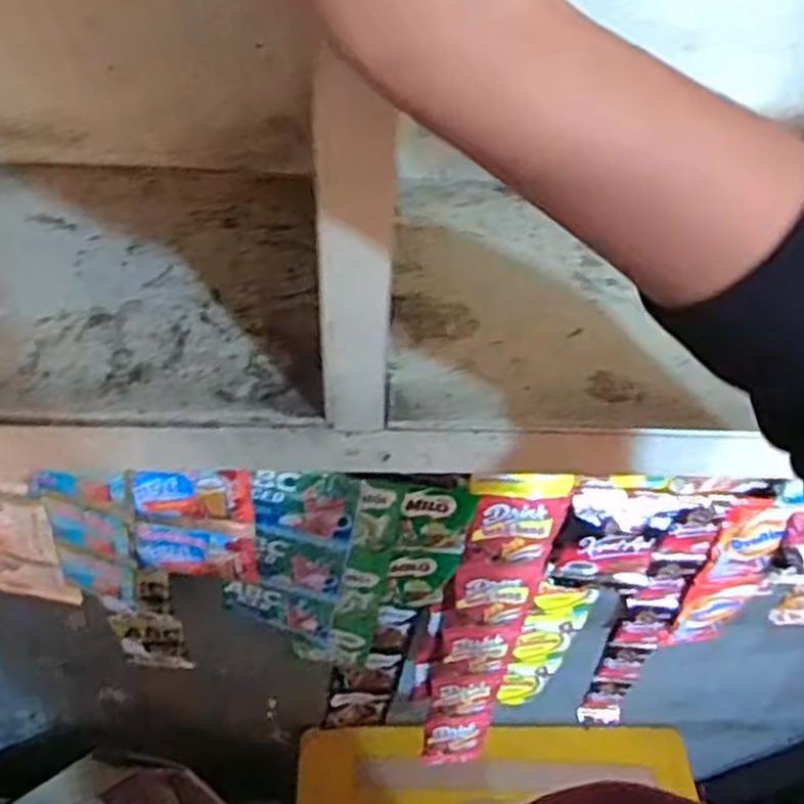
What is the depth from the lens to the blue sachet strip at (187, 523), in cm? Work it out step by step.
Opposite edges: (135, 527), (255, 527)
True size across the view ≈ 10.7 cm
Size in pixels = 255 - 135 = 120 px
Focal length ≈ 810 px
Depth = focal length · true size / size in pixels = 810 · 10.7 / 120 = 72.2 cm
